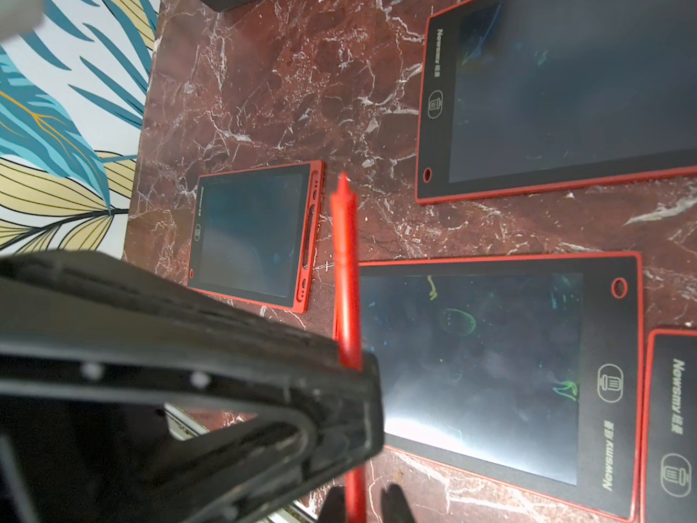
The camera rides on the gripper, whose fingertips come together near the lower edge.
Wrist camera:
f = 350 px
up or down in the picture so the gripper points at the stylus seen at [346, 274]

up

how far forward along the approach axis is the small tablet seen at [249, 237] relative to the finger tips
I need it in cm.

33 centimeters

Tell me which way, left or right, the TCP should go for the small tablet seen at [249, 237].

left

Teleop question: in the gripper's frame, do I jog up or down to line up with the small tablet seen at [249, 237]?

down

